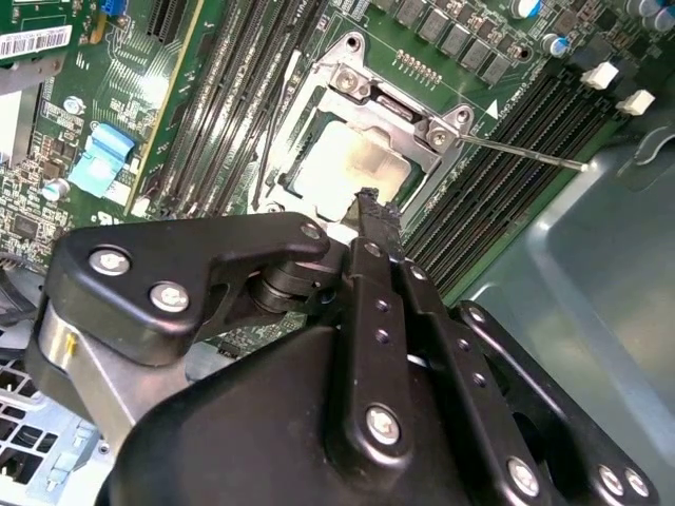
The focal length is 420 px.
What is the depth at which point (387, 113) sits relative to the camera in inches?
6.88

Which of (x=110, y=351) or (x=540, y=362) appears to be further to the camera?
(x=540, y=362)

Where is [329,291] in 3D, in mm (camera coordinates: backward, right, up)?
(-115, -2, -11)

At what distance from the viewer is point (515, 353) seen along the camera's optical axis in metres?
0.108

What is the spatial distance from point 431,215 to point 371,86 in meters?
0.068

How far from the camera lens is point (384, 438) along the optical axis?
0.198 ft

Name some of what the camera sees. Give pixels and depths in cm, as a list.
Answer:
- chip [353, 158]: 18.4 cm

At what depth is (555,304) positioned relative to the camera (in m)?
0.175

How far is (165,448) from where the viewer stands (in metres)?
0.052

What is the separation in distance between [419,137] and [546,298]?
0.293ft

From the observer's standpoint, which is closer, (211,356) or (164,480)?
(164,480)

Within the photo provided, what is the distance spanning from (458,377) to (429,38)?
5.18 inches

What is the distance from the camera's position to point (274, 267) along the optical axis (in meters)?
0.106

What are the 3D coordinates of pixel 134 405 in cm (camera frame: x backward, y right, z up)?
(-6.4, -3.1, -2.4)

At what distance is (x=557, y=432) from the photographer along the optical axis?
89 mm

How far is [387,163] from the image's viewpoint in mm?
185

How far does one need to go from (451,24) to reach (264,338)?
19.2cm

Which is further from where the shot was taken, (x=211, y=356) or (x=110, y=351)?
(x=211, y=356)
